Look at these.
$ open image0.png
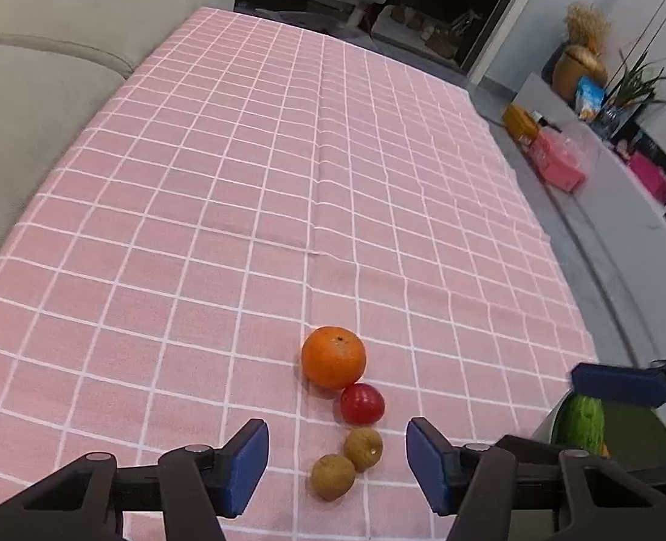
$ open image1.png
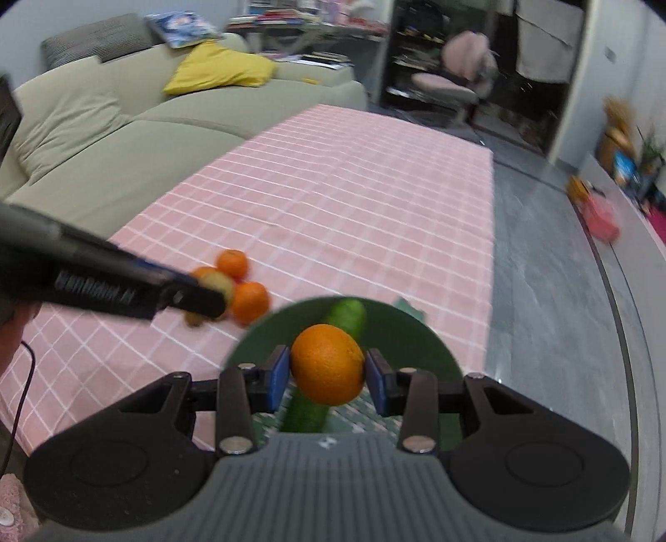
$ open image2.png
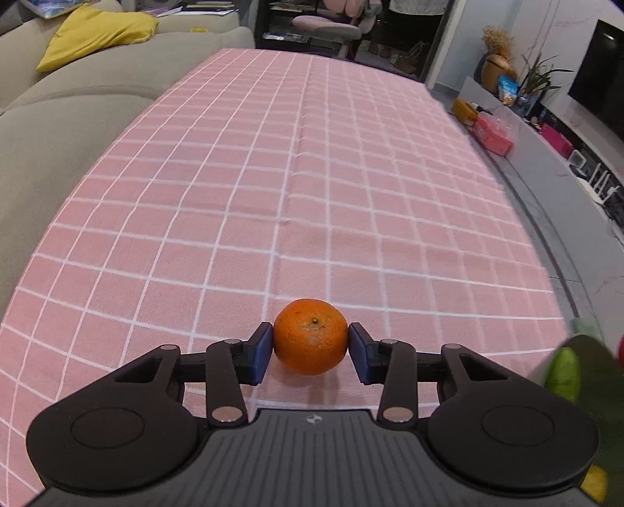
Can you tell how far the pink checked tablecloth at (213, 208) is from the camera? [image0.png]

About 38.6 centimetres.

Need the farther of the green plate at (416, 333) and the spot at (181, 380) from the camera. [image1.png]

The green plate at (416, 333).

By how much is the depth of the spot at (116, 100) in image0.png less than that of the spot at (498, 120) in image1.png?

241.7 centimetres.

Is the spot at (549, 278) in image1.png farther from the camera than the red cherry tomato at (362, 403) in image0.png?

Yes.

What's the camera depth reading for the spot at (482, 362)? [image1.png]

About 32.8 centimetres.

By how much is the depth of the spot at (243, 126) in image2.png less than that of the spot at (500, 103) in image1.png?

246.0 centimetres.

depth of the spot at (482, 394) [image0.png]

About 34.8 centimetres.

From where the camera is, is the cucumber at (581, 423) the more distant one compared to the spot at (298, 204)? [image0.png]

No.

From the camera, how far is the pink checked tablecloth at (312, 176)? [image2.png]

About 30.8 centimetres.

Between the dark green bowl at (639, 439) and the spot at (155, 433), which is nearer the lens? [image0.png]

The spot at (155, 433).

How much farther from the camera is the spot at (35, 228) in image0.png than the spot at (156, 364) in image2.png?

21.8 centimetres.

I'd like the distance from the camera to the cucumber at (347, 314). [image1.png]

About 26.2 centimetres.

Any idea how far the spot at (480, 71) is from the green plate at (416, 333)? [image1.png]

About 213.2 centimetres.

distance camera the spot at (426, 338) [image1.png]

About 26.1 centimetres.

